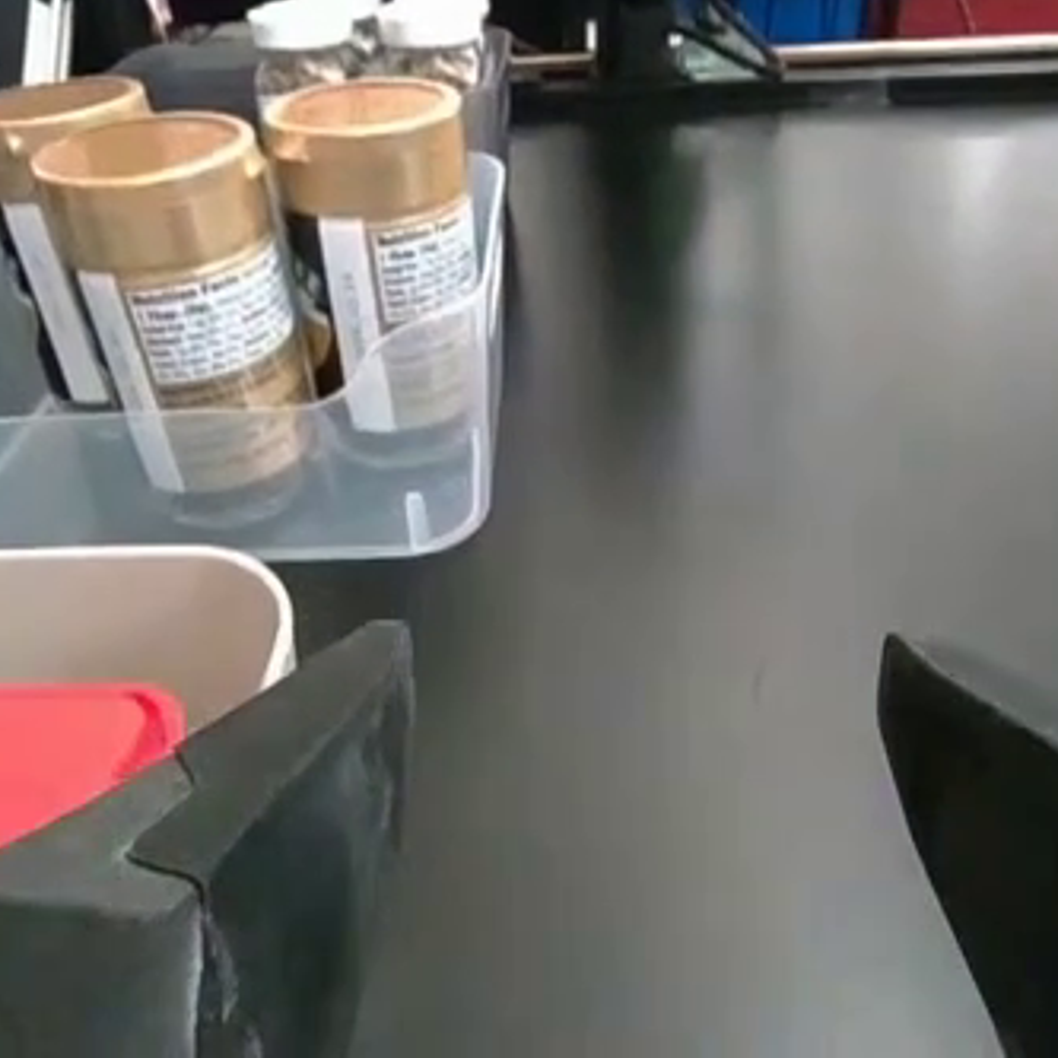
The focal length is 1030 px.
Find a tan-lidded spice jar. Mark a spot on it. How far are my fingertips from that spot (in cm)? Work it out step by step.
Where the fingertips would meet: at (669, 667), depth ≈ 10.9 cm
Tan-lidded spice jar: at (150, 182), depth ≈ 25.8 cm
Ahead = object depth - fingertip depth = 25.8 - 10.9 = 14.9 cm
Right of the fingertips ≈ -11.6 cm
Down from the fingertips ≈ -9.6 cm
Straight-line distance = √(ahead² + right² + down²) = √(14.9² + (-11.6)² + (-9.6)²) = 21.2 cm
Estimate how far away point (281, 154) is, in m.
0.287
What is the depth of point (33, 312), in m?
0.337
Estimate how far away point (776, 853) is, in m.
0.224
